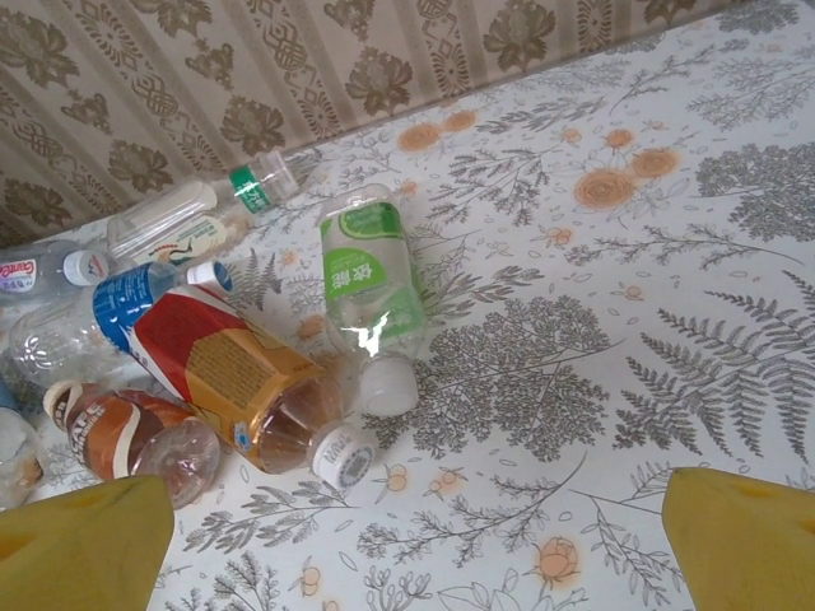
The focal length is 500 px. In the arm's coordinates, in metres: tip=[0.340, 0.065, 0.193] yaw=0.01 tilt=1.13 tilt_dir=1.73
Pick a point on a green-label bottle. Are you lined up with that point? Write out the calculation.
Green-label bottle: pixel (371, 299)
Spot straight below the gripper: (533, 610)
Gap right in the picture ~ -0.062 m
Gap up in the picture ~ 0.154 m
Picture right, in the arm's axes = (cos(yaw), sin(yaw)) = (cos(0.01), sin(0.01)) = (1.000, 0.010)
Picture up, in the arm's axes = (-sin(yaw), cos(yaw)) = (-0.010, 1.000)
Move = gap right * picture right + gap up * picture up = -0.062 * (1.000, 0.010) + 0.154 * (-0.010, 1.000) = (-0.064, 0.153) m
New position = tip + move = (0.340, 0.065) + (-0.064, 0.153) = (0.276, 0.218) m
Length of the move = sqrt((-0.064)**2 + 0.153**2) = 0.166 m
Lined up (within 0.02 m)? 0.166 >= 0.02, so no
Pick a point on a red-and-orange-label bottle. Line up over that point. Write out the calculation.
Red-and-orange-label bottle: pixel (231, 369)
Spot straight below the gripper: (533, 610)
Gap right in the picture ~ -0.141 m
Gap up in the picture ~ 0.115 m
Picture right, in the arm's axes = (cos(yaw), sin(yaw)) = (cos(0.01), sin(0.01)) = (1.000, 0.010)
Picture up, in the arm's axes = (-sin(yaw), cos(yaw)) = (-0.010, 1.000)
Move = gap right * picture right + gap up * picture up = -0.141 * (1.000, 0.010) + 0.115 * (-0.010, 1.000) = (-0.142, 0.114) m
New position = tip + move = (0.340, 0.065) + (-0.142, 0.114) = (0.198, 0.179) m
Length of the move = sqrt((-0.142)**2 + 0.114**2) = 0.182 m
Lined up before the move (within 0.02 m)? 0.182 >= 0.02, so no
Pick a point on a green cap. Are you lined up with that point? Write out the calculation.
Green cap: pixel (252, 190)
Spot straight below the gripper: (533, 610)
Gap right in the picture ~ -0.180 m
Gap up in the picture ~ 0.309 m
Picture right, in the arm's axes = (cos(yaw), sin(yaw)) = (cos(0.01), sin(0.01)) = (1.000, 0.010)
Picture up, in the arm's axes = (-sin(yaw), cos(yaw)) = (-0.010, 1.000)
Move = gap right * picture right + gap up * picture up = -0.180 * (1.000, 0.010) + 0.309 * (-0.010, 1.000) = (-0.183, 0.307) m
New position = tip + move = (0.340, 0.065) + (-0.183, 0.307) = (0.157, 0.372) m
Length of the move = sqrt((-0.183)**2 + 0.307**2) = 0.357 m
Lined up (within 0.02 m)? 0.357 >= 0.02, so no
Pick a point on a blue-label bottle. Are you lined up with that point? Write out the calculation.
Blue-label bottle: pixel (129, 299)
Spot straight below the gripper: (533, 610)
Gap right in the picture ~ -0.244 m
Gap up in the picture ~ 0.192 m
Picture right, in the arm's axes = (cos(yaw), sin(yaw)) = (cos(0.01), sin(0.01)) = (1.000, 0.010)
Picture up, in the arm's axes = (-sin(yaw), cos(yaw)) = (-0.010, 1.000)
Move = gap right * picture right + gap up * picture up = -0.244 * (1.000, 0.010) + 0.192 * (-0.010, 1.000) = (-0.246, 0.190) m
New position = tip + move = (0.340, 0.065) + (-0.246, 0.190) = (0.094, 0.255) m
Length of the move = sqrt((-0.246)**2 + 0.190**2) = 0.311 m
Lined up (within 0.02 m)? 0.311 >= 0.02, so no
